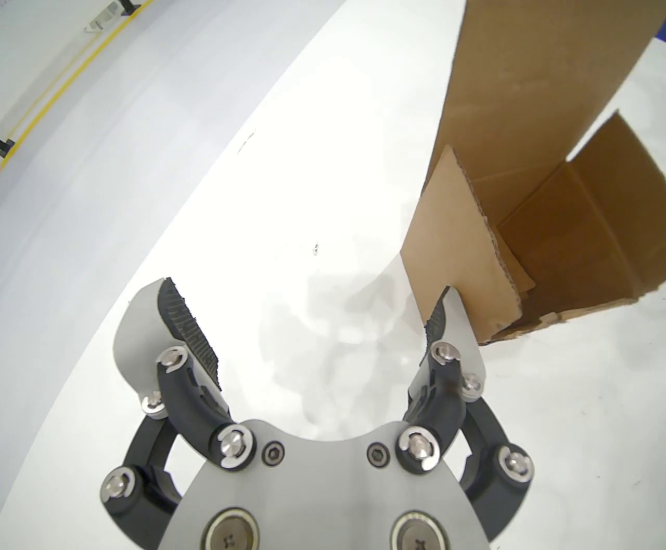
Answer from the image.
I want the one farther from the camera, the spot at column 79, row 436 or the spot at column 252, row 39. The spot at column 252, row 39
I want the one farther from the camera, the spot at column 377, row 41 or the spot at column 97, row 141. The spot at column 97, row 141
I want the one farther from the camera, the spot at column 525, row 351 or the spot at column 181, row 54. The spot at column 181, row 54
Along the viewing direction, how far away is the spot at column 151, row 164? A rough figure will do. Approx. 119 cm
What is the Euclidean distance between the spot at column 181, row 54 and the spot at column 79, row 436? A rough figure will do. Approx. 206 cm
